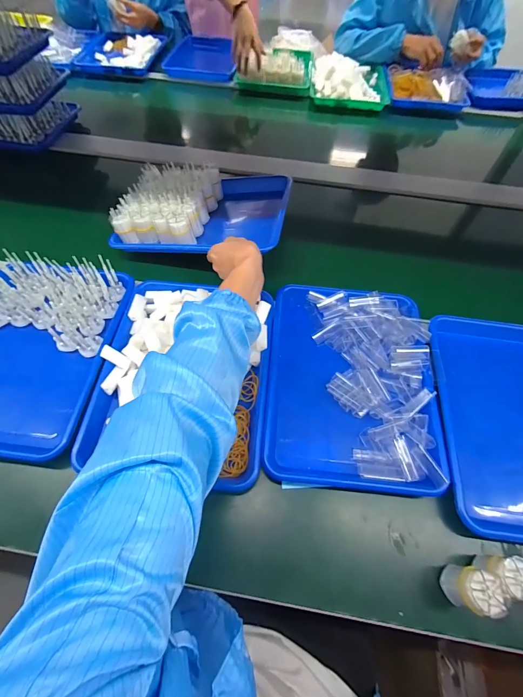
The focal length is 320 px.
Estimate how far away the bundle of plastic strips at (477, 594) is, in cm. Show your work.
Endpoints: (439, 577), (508, 608)
Real span ≈ 8.3 cm
Apparent span = √((508 − 439)² + (608 − 577)²) = 76 px
Distance = focal length × real span / apparent span = 320 × 8.3 / 76 = 34.9 cm
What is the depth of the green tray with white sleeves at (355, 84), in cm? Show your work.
Endpoints: (310, 88), (388, 88)
Real span ≈ 26.0 cm
Apparent span = 388 − 310 = 78 px
Distance = focal length × real span / apparent span = 320 × 26.0 / 78 = 106.7 cm
